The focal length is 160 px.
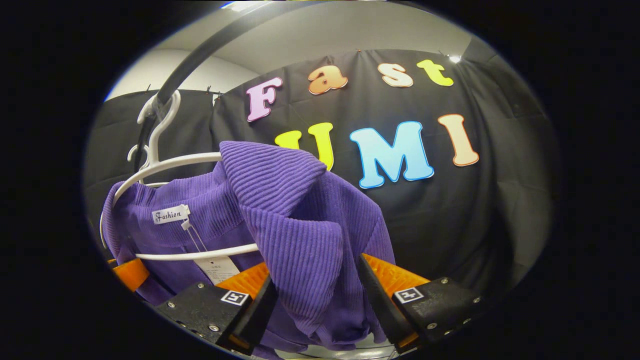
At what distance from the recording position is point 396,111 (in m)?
0.754

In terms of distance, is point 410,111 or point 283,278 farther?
point 410,111

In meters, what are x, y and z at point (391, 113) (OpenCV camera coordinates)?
(0.395, -0.452, 0.764)

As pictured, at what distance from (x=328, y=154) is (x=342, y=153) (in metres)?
0.077

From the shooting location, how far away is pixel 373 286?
0.253 ft

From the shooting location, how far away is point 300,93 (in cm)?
91.0

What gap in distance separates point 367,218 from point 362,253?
0.124ft

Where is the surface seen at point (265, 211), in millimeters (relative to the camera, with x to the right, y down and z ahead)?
(-31, 18, 85)

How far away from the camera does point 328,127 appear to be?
0.870 meters

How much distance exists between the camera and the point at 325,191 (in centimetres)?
12.5

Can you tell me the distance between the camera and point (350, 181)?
2.759ft

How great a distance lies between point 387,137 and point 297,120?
549 millimetres

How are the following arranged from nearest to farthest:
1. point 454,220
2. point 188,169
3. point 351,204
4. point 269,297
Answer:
point 269,297, point 351,204, point 454,220, point 188,169

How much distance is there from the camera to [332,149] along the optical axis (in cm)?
86.9

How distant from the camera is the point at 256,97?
999 mm

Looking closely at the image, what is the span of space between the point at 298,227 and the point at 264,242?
2.3cm

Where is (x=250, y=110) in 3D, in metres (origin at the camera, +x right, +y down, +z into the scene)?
(-0.540, -0.630, 1.017)

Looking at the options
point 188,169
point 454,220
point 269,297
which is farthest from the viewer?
point 188,169

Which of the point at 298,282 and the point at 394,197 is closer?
the point at 298,282

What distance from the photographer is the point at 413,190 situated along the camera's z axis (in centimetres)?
72.5

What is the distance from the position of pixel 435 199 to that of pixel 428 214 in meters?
0.101

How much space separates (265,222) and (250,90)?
1.388 metres
